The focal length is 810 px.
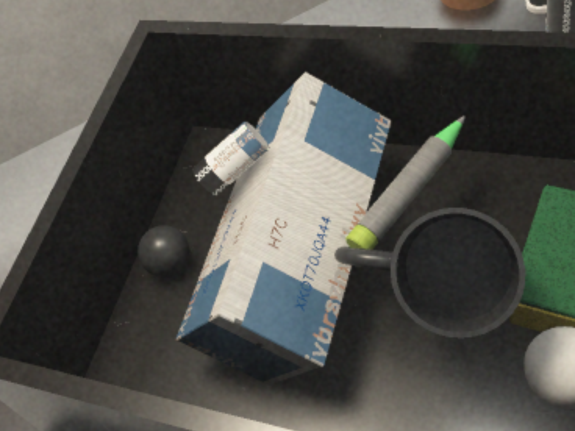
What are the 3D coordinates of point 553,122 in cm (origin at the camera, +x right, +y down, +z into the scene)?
(18.5, -6.5, 58.4)

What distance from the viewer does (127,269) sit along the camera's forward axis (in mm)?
638

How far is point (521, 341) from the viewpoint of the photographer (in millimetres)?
547

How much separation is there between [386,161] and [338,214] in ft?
0.390

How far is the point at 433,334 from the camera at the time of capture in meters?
0.562

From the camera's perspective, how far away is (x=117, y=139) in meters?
0.599

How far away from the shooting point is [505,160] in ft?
2.054

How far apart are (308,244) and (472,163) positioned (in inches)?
6.82

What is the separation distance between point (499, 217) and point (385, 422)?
17.1 centimetres

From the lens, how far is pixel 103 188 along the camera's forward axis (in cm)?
58.9

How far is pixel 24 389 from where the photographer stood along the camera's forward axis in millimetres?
478

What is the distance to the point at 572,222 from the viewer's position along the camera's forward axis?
1.783ft

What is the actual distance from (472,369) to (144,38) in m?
0.337

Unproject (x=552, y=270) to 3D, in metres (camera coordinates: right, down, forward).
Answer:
(0.164, 0.034, 0.528)

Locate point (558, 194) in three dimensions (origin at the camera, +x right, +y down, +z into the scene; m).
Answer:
(0.178, -0.015, 0.557)

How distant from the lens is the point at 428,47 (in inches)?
21.79
